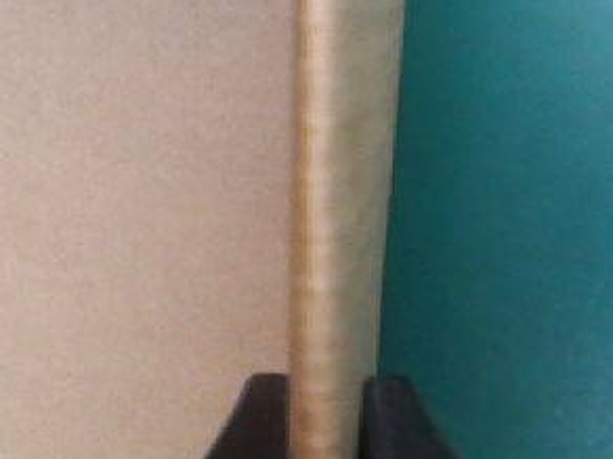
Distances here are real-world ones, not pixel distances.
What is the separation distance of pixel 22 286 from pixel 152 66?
46mm

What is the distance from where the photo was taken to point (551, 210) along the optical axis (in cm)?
19.6

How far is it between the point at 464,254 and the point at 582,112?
3.6cm

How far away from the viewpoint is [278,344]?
0.184m

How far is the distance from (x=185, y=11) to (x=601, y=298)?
9.4 cm

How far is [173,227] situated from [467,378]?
0.224ft

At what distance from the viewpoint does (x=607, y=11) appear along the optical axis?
18.6 centimetres

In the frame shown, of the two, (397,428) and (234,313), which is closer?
(397,428)

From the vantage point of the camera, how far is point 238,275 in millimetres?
183

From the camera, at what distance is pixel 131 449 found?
190mm

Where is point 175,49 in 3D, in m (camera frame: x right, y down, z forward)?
(-0.023, -0.031, 0.177)

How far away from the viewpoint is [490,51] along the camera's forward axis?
0.194 meters

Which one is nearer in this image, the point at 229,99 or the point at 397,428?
the point at 397,428

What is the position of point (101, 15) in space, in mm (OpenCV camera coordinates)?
(-35, -37, 177)

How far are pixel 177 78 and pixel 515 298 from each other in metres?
0.078

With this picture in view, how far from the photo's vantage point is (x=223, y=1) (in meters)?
0.175

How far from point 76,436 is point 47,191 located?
0.045m

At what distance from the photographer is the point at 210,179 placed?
18.1 centimetres

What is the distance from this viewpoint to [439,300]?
8.16 inches

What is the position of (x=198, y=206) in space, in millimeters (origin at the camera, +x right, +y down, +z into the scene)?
(-19, -4, 182)
